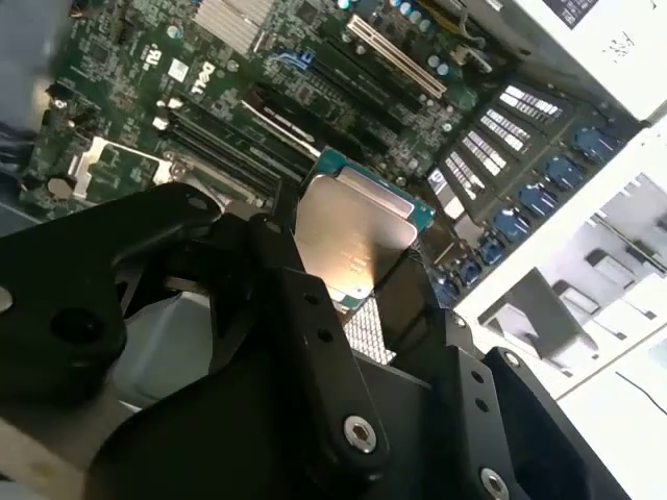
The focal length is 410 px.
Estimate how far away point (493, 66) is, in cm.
27.1
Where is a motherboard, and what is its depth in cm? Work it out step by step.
Pixel: (219, 96)
Edge pixels: (47, 110), (495, 91)
Size in pixels = √((495 - 47)² + (110 - 91)²) = 448 px
Physical size ≈ 35.4 cm
Distance from the camera = focal length × physical size / size in pixels = 410 × 35.4 / 448 = 32.4 cm
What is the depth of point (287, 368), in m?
0.073
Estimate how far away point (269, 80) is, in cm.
31.6
